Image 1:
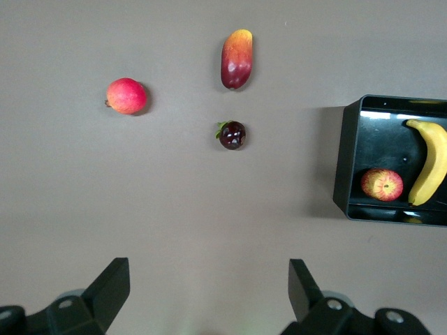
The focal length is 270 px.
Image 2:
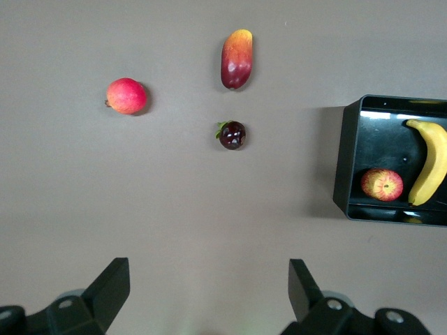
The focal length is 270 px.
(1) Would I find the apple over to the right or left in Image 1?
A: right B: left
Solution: A
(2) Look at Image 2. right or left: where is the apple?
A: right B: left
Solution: A
